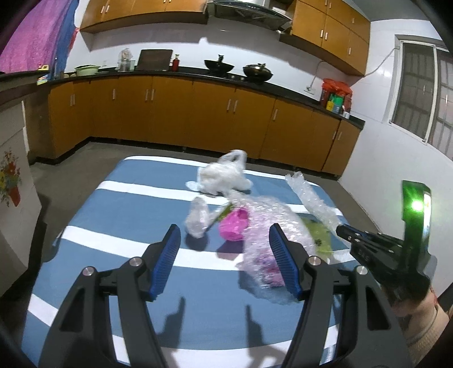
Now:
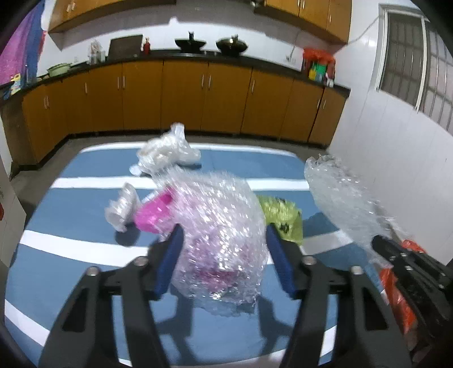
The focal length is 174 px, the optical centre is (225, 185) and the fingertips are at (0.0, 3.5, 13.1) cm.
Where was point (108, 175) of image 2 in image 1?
[163, 186]
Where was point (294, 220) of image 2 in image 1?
[325, 236]
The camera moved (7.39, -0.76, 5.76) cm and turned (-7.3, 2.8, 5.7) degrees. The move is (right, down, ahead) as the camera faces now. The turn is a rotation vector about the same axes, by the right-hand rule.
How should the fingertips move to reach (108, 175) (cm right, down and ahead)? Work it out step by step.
In image 1: (163, 186)
Lens distortion: too large to triangulate
Estimated depth ~ 26.0 cm
Right of the camera ~ -20.9 cm
Down from the camera ~ -1.8 cm
Offset = (right, down, depth) - fingertips = (-20.9, -1.8, 26.0) - (0.0, 3.5, 13.1) = (-20.9, -5.3, 12.9) cm
Between the fingers? no
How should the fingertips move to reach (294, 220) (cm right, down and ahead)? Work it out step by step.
In image 1: (325, 236)
Lens distortion: too large to triangulate
Estimated depth ~ 21.5 cm
Right of the camera ~ 9.1 cm
Down from the camera ~ 4.6 cm
Offset = (right, down, depth) - fingertips = (9.1, 4.6, 21.5) - (0.0, 3.5, 13.1) = (9.1, 1.1, 8.4) cm
Between the fingers? no
